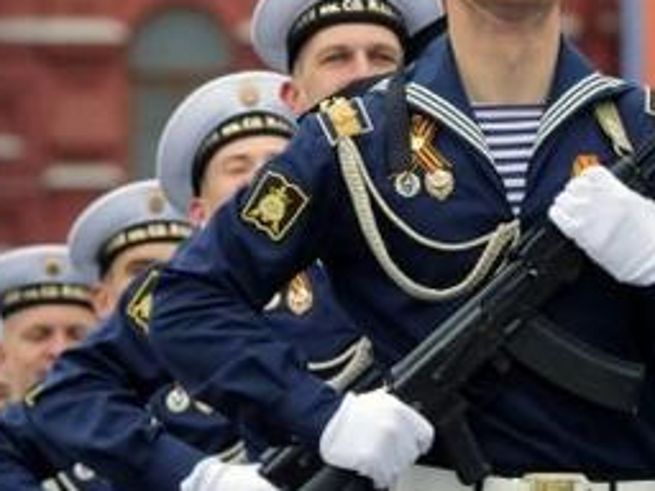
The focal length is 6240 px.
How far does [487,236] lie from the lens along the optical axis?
36.7 ft

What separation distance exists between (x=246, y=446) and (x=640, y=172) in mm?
2094

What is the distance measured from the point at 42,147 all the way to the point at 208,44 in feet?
3.53

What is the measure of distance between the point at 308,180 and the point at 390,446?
1.99 feet

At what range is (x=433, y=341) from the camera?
1104 centimetres

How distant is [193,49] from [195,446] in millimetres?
20721

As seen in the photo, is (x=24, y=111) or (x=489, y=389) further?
(x=24, y=111)

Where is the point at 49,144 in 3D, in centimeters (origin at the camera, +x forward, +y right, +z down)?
(3436, -153, -56)

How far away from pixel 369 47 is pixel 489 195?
2518 millimetres

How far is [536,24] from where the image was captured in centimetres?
1126

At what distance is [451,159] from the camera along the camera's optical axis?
11256 mm

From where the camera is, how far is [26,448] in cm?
1514

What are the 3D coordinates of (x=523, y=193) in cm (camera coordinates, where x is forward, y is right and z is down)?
(1123, 35, -9)

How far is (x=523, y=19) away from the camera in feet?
36.9

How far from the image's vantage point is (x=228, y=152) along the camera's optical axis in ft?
47.1

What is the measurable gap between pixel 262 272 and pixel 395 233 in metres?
0.29

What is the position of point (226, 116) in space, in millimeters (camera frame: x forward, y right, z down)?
(14542, -236, -301)

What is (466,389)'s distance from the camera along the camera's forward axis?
11.0m

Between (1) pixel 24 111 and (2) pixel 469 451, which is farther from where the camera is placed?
(1) pixel 24 111

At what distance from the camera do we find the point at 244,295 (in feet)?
37.5
